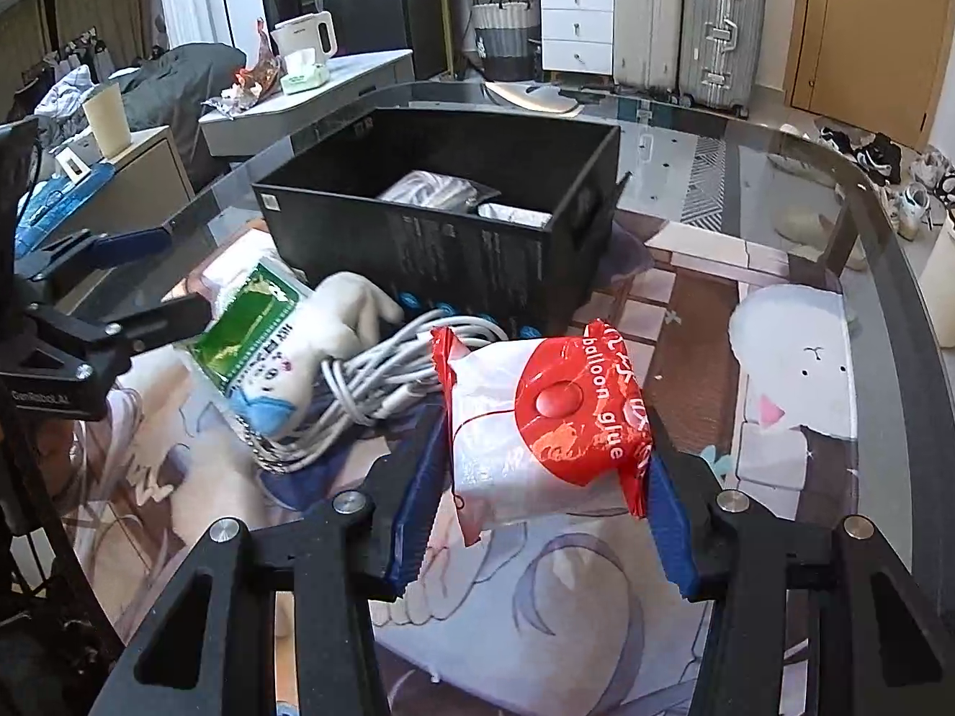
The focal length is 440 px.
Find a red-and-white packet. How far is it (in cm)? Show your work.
Pixel: (548, 417)
Edges: (451, 437), (645, 407)
Size in pixels = sqrt((645 - 451)**2 + (437 - 407)**2) = 196 px
Physical size ~ 4.6 cm
Depth = focal length * physical size / size in pixels = 440 * 4.6 / 196 = 10.3 cm
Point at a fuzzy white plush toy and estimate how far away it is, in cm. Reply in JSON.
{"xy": [336, 320], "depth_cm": 17.5}
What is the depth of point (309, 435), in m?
0.155
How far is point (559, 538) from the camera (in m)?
0.147
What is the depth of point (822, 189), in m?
0.376
